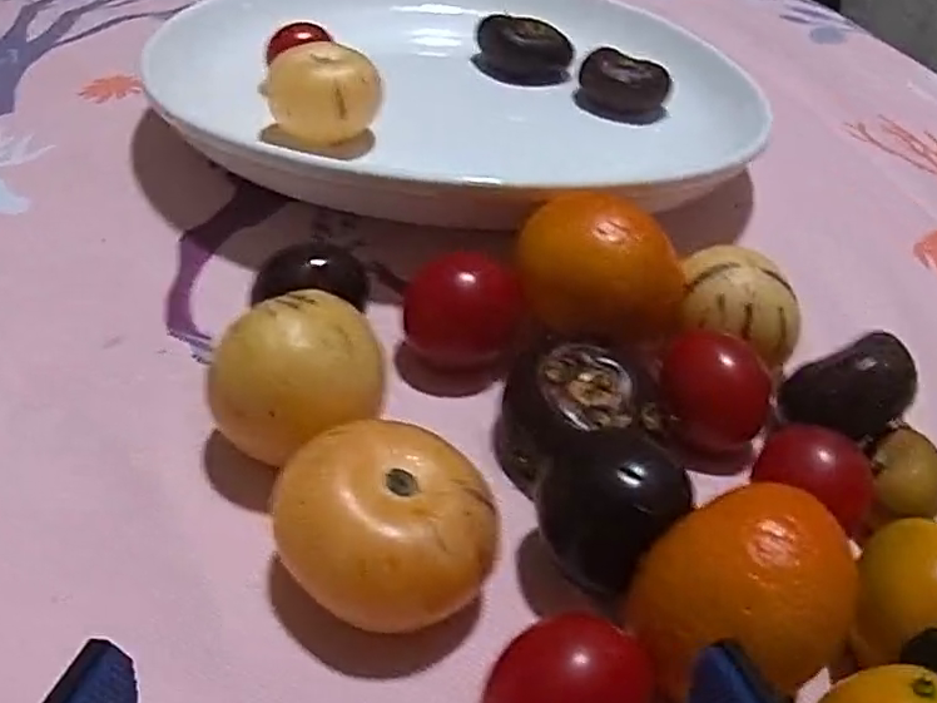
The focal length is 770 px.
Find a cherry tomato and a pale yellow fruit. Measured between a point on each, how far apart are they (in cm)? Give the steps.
Cherry tomato: at (710, 381), depth ≈ 17.6 cm
Pale yellow fruit: at (300, 364), depth ≈ 15.8 cm
Difference across the image ≈ 9.5 cm
Depth difference = 17.6 − 15.8 = 1.8 cm
Straight-line distance = √(difference across the image² + depth difference²) = √(9.5² + 1.8²) = 9.7 cm
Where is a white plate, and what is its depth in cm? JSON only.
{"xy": [460, 149], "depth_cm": 27.5}
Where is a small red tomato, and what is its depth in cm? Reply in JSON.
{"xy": [571, 686], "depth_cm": 12.2}
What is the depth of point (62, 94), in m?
0.32
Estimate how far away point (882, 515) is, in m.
0.16
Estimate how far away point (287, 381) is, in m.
0.16
